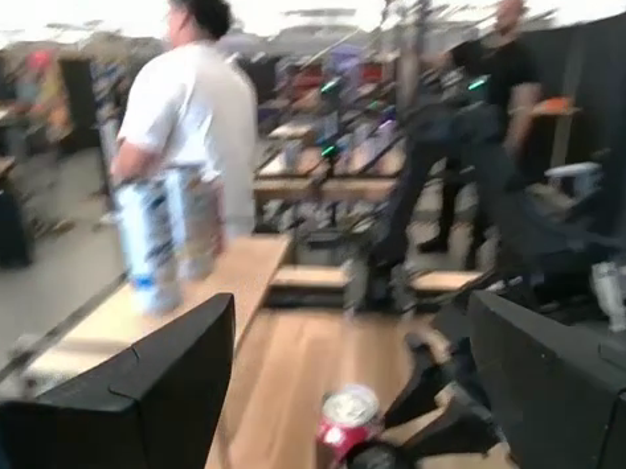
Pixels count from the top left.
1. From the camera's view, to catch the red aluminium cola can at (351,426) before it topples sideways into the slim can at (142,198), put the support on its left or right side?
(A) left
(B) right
A
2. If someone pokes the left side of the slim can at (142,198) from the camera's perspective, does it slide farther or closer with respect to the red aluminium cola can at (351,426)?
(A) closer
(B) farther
A
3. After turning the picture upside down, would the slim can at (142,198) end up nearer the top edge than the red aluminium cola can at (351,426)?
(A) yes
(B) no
B
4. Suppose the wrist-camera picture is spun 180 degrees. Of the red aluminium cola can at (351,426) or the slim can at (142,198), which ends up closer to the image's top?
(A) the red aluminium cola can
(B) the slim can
A
